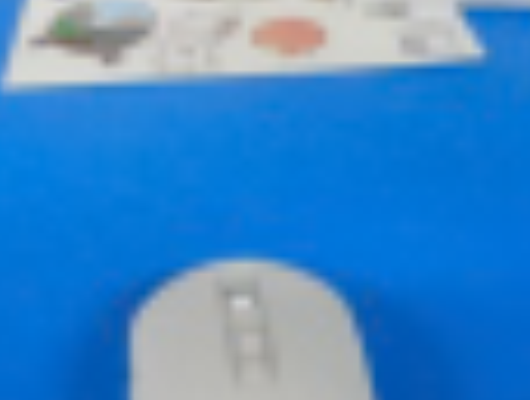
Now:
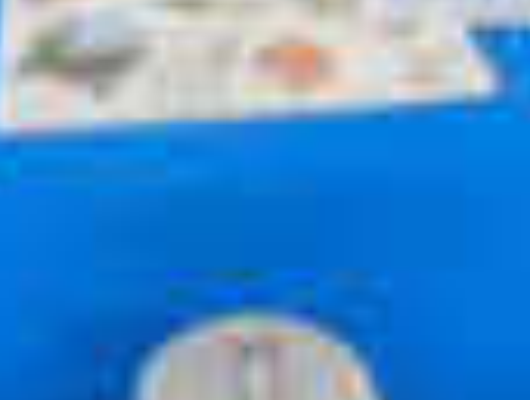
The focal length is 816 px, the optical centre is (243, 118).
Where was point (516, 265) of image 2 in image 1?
[490, 202]
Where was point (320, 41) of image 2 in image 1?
[316, 18]
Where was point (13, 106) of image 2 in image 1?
[28, 72]
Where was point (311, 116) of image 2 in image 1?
[303, 79]
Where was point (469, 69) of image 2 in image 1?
[459, 41]
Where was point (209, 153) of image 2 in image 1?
[202, 106]
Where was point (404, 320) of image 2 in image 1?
[373, 245]
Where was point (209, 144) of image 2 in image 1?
[204, 99]
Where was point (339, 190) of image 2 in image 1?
[322, 137]
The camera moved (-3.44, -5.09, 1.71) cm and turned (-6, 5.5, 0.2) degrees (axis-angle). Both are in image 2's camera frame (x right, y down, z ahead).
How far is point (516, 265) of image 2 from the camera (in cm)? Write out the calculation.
Match in image 1: (490, 202)
Lens distortion: too large to triangulate
Estimated depth ≈ 26.9 cm
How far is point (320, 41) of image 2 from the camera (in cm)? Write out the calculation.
Match in image 1: (316, 18)
Lens distortion: small
Corrected for the turn = (316, 18) rotated by (6, -5.5, -0.2) degrees = (238, -70)
Disparity in y = -70 - 41 = -111 px
Pixels from centre = -70 - 118 = -188 px
Depth = (focal length × move down - pixels from centre × move ahead) / disparity = (816 × (-5.09) - (-188) × 1.71) / (-111) = (-4153.44 - (-321.48)) / (-111) = -3831.96 / (-111) = 34.5 cm
